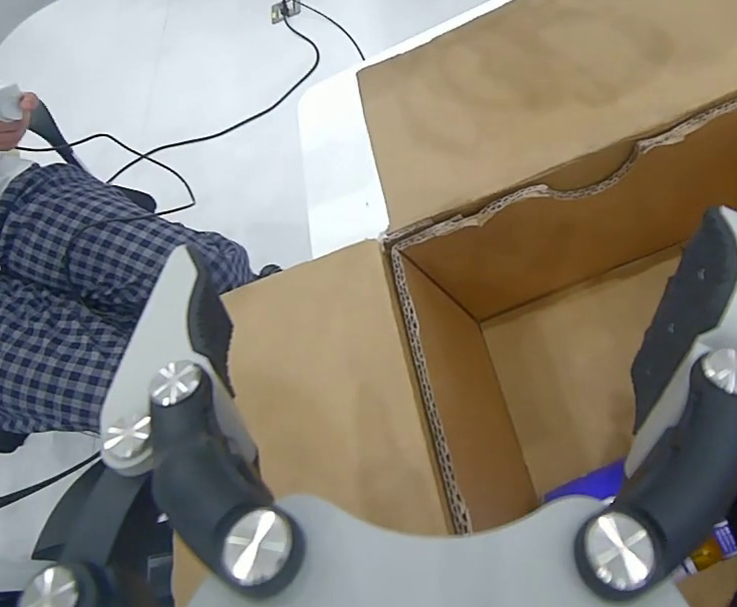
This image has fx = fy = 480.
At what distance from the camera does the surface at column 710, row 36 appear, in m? 0.193 m.
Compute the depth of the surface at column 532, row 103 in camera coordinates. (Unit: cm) 23.4 cm.
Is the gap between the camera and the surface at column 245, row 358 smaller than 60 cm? Yes.
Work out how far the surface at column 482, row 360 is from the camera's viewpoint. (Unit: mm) 341 mm.
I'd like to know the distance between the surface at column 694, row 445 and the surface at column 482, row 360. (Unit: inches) 11.0 in.
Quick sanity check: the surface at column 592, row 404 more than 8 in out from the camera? Yes.
